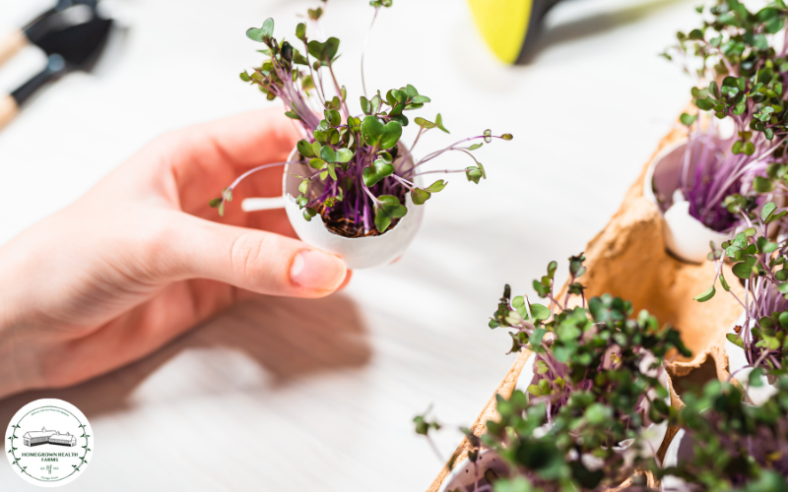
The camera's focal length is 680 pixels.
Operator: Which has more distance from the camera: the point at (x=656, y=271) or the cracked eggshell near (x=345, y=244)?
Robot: the point at (x=656, y=271)
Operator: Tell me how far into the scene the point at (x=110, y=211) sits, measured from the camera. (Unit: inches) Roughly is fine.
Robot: 9 in
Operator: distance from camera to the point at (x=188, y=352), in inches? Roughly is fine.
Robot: 11 in
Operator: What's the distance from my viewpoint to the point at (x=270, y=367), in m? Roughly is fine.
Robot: 0.26 m
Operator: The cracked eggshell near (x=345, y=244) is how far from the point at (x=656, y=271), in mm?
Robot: 125 mm
